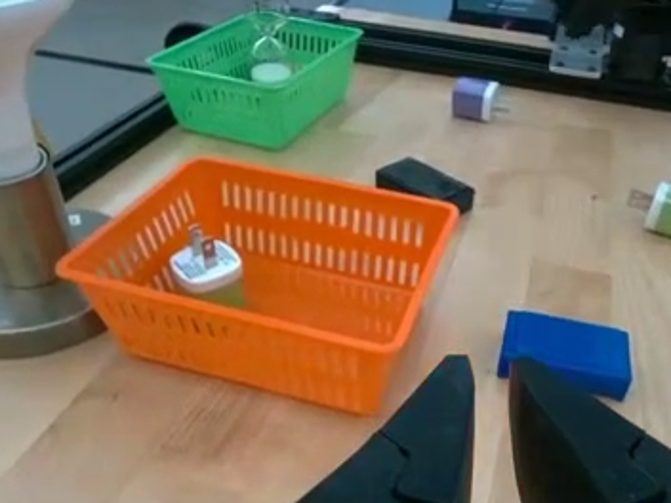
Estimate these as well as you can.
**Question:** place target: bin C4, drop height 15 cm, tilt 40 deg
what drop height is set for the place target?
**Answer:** The drop height is set to 15 cm.

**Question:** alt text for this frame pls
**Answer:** A dark two-fingered gripper over a wooden table with plastic baskets, plug adapters and small blocks.

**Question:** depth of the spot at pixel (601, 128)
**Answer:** 51.4 centimetres

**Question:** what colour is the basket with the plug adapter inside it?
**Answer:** Orange

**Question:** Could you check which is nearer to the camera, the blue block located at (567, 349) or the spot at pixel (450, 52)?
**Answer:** The blue block located at (567, 349)

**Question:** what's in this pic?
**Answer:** A wooden work surface holds two plastic baskets, some small plug adapters and a couple of blocks, with dark gripper fingers at the bottom edge.

